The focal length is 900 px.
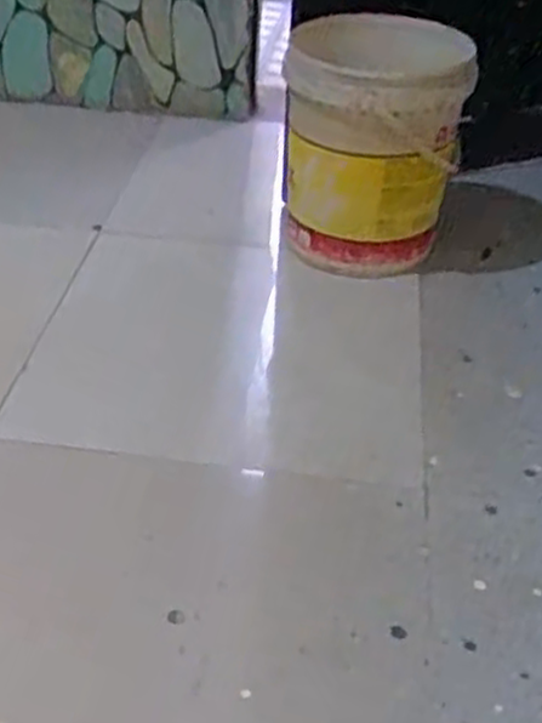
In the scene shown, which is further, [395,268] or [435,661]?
[395,268]

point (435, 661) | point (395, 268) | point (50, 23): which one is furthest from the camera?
point (50, 23)

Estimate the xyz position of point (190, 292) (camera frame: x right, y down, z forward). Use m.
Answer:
(-0.157, -0.134, 1.766)

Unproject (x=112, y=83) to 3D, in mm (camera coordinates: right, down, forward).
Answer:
(-365, -639, 2069)

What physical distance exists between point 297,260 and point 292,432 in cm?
32.1

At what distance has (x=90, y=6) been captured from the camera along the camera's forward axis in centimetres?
198.7

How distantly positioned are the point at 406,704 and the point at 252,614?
19.3cm

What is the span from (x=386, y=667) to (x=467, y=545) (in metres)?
0.227

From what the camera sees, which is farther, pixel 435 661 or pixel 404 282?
pixel 404 282

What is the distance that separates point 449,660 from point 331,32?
3.446 feet

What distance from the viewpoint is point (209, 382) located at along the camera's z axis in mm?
1809

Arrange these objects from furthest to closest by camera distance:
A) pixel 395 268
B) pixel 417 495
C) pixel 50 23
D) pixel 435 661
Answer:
pixel 50 23 → pixel 395 268 → pixel 417 495 → pixel 435 661

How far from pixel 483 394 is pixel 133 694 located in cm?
75.1

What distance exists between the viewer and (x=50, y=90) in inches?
82.24

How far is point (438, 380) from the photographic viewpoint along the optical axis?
1.478m

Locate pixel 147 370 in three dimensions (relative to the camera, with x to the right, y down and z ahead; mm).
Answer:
(-251, 18, 1821)

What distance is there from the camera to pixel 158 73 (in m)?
2.089

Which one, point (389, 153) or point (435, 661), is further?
point (389, 153)

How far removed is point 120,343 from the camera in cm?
181.2

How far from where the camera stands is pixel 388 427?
4.926 ft

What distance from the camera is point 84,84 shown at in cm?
208.6

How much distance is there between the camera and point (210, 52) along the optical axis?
206.8 centimetres

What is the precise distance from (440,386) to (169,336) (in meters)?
0.592
